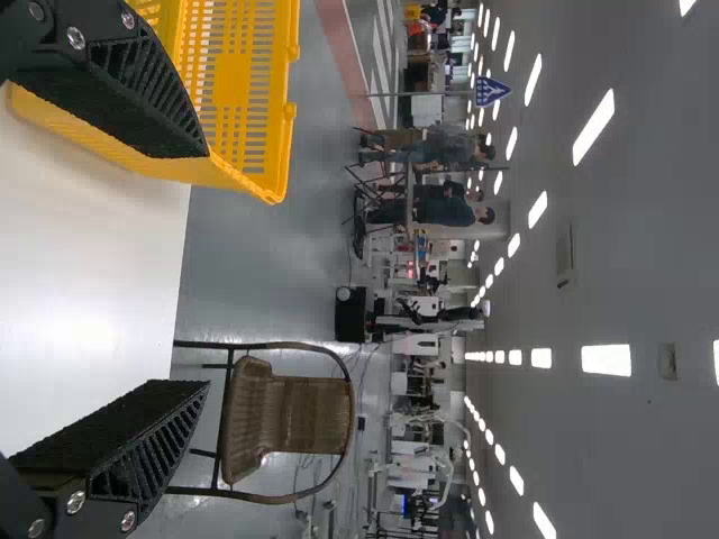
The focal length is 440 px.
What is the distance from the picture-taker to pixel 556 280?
18.784 feet

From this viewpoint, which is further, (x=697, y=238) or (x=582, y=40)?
(x=582, y=40)

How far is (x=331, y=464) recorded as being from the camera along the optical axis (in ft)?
14.972

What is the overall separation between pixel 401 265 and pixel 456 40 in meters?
4.415

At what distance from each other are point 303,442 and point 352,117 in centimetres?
436.8

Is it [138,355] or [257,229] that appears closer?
[138,355]

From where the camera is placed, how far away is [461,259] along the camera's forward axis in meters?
8.440

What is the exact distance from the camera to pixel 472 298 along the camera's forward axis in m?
8.487

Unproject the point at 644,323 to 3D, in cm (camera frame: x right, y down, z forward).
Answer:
(221.9, 45.4, 348.2)

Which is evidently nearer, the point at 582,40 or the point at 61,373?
the point at 61,373

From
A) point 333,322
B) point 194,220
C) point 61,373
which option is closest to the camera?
point 61,373

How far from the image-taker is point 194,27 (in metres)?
0.605

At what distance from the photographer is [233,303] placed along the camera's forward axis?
7.738ft

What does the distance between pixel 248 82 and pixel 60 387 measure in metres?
0.434

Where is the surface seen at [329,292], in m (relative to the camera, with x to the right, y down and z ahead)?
(-0.344, 0.254, 4.402)

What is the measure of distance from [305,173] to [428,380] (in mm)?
5794

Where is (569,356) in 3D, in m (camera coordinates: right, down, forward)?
(2.428, 1.068, 5.231)

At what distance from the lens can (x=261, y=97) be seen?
590 millimetres

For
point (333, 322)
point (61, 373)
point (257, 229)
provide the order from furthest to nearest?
point (333, 322), point (257, 229), point (61, 373)

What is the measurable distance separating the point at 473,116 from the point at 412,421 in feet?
19.085

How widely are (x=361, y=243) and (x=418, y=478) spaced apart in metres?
4.198

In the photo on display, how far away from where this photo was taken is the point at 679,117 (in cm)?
304.8

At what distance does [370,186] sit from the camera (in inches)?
242.05
